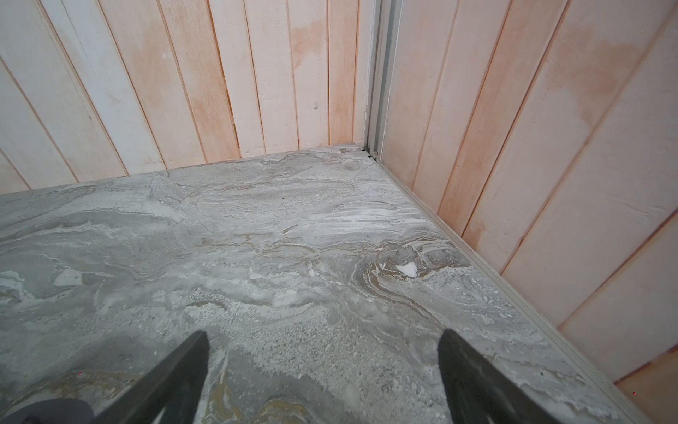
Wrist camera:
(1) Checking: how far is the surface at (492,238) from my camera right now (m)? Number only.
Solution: 0.297
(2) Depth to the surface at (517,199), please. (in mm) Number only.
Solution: 258
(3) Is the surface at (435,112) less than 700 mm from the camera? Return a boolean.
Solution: true
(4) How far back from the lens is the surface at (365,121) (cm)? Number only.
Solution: 48.1
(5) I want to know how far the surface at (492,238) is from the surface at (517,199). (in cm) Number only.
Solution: 5.9
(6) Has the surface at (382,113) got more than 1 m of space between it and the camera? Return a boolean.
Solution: false
